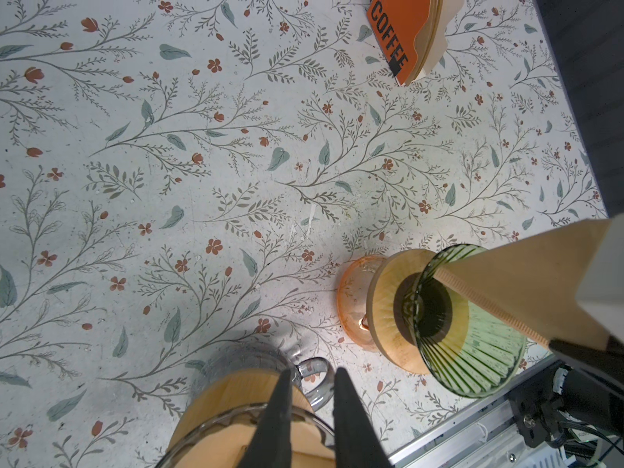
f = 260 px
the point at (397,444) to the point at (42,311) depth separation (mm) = 73
